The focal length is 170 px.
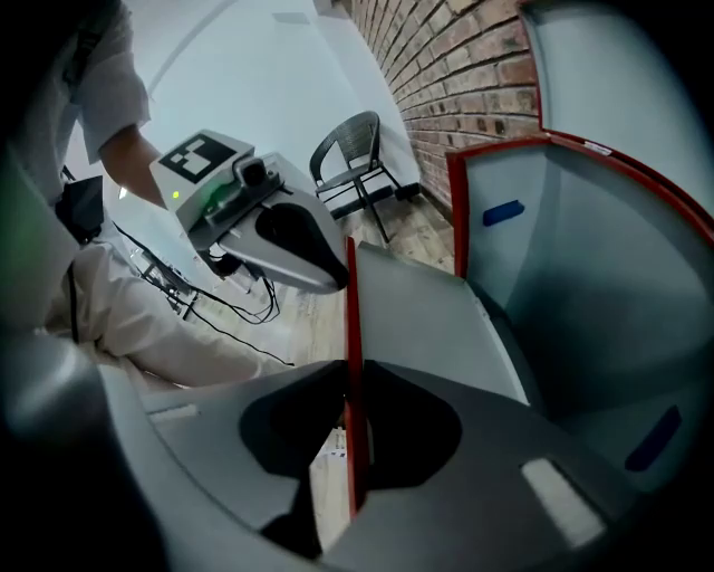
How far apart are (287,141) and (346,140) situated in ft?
1.421

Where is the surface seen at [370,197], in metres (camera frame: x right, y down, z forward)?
(0.110, -0.704, 1.356)

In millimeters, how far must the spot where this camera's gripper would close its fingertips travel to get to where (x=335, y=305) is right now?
725

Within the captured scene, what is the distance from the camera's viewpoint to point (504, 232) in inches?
8.76

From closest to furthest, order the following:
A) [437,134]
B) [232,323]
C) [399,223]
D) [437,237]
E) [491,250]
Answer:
[491,250] → [437,134] → [437,237] → [399,223] → [232,323]

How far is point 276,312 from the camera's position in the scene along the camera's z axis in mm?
997

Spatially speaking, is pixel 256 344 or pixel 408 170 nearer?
pixel 256 344

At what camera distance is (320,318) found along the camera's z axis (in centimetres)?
80.2

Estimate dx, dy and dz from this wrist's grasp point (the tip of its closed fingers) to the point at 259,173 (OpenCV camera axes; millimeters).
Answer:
(-78, -144, 12)

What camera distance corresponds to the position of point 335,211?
1.460 metres

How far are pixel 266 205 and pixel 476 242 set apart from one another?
0.288 metres

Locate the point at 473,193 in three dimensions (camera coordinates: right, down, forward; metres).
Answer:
(0.149, -0.110, 0.177)

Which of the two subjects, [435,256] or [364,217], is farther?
[364,217]

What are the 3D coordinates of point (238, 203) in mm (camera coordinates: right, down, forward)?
(-100, -63, 115)

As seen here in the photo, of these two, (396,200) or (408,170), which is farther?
(396,200)

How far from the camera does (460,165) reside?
14.5 cm

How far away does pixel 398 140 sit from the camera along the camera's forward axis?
3.007 feet

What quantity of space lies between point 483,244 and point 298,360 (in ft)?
2.584

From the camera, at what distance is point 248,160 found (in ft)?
0.352

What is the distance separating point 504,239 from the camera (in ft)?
0.758

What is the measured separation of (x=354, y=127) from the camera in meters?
0.846

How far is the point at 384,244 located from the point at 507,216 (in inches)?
30.62

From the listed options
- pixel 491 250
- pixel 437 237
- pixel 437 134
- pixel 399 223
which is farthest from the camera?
pixel 399 223

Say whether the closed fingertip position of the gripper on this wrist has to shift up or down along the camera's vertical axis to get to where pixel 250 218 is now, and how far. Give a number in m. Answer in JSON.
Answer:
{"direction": "up", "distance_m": 0.104}

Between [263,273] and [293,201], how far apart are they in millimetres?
70

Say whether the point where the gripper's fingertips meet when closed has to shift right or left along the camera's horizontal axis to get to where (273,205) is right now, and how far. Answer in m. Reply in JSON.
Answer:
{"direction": "left", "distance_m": 0.067}

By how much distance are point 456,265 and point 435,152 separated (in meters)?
0.700
